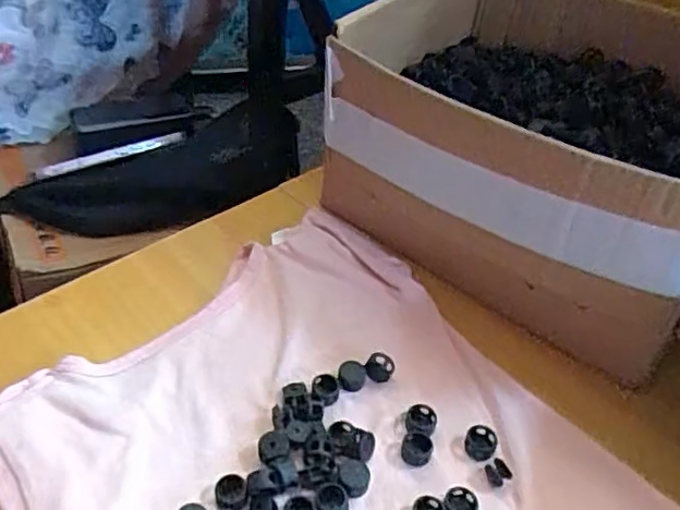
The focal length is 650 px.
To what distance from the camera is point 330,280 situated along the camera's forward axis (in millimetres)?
469

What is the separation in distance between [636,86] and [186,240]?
14.45 inches

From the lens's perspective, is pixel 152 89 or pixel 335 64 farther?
pixel 152 89

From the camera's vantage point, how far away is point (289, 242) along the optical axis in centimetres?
48.9

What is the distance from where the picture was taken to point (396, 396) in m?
0.397

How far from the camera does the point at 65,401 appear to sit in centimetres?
37.1

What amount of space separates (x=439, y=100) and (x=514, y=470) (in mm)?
212

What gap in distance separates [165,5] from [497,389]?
630 millimetres

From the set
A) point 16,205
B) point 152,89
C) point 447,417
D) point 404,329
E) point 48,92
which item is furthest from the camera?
point 152,89

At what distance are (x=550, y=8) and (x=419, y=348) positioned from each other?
0.325 meters

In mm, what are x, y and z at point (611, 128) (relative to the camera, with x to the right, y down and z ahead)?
(210, -99, 516)

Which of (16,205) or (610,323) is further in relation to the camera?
(16,205)

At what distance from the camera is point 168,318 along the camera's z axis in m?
0.434

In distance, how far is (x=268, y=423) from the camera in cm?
37.7

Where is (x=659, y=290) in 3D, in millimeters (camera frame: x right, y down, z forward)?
(174, 19, 368)

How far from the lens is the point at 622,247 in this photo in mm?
363

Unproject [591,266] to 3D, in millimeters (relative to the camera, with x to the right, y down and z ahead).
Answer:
(141, 6, 379)

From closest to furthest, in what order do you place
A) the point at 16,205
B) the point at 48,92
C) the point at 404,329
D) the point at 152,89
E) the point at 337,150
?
the point at 404,329, the point at 337,150, the point at 16,205, the point at 48,92, the point at 152,89

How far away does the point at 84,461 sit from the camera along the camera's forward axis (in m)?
0.347

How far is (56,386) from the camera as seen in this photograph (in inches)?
14.83

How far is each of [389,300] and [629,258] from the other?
0.156 m

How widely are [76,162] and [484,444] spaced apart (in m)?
0.446

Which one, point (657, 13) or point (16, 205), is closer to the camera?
point (657, 13)
